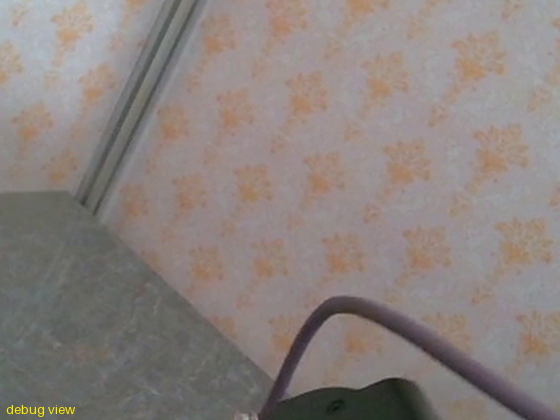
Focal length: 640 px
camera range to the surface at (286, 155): 75.8 cm
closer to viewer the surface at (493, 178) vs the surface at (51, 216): the surface at (493, 178)
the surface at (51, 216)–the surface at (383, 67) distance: 42.9 cm
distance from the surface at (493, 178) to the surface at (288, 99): 24.6 cm
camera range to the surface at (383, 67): 70.2 cm
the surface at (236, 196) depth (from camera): 79.1 cm
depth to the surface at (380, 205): 70.9 cm
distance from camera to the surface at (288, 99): 75.4 cm
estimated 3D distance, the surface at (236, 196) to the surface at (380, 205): 18.4 cm
